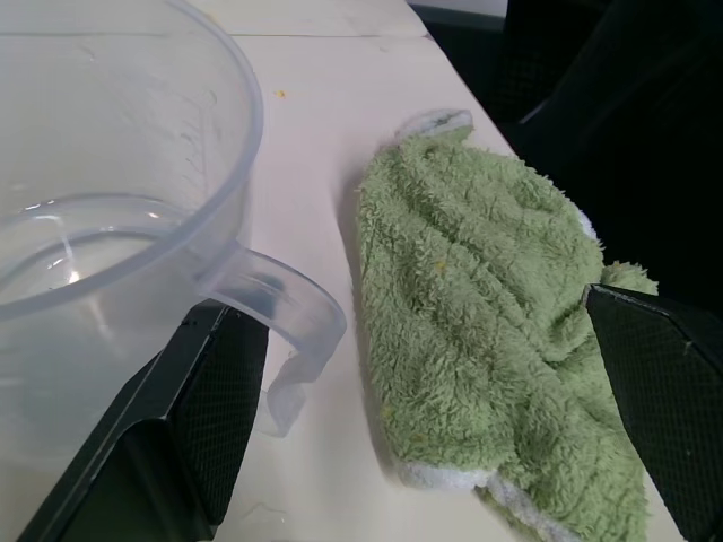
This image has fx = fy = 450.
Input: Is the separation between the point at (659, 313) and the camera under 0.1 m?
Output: yes
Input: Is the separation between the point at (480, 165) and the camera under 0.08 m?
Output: no
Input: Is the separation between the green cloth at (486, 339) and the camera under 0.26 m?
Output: yes
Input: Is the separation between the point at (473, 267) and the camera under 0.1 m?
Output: no
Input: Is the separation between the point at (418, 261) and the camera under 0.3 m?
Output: yes
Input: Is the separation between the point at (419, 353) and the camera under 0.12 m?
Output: no
